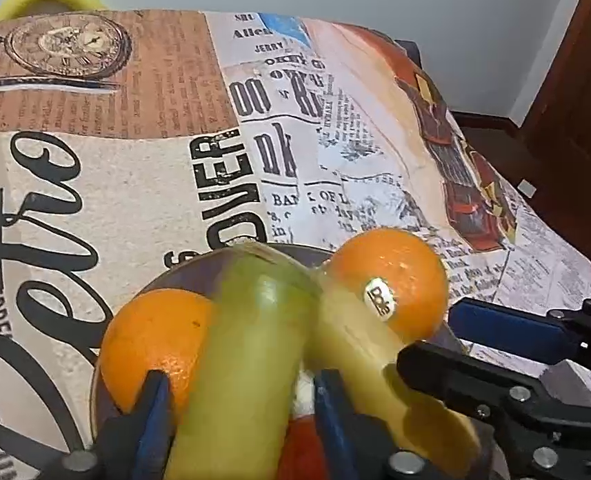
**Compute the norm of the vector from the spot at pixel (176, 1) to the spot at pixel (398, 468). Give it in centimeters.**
124.6

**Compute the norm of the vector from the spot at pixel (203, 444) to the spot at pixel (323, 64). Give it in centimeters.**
40.2

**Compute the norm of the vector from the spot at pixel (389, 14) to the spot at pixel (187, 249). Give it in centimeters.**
140.3

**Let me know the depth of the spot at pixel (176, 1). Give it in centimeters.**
102.9

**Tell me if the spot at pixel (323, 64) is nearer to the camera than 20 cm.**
no

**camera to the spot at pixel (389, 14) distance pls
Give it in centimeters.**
132.7

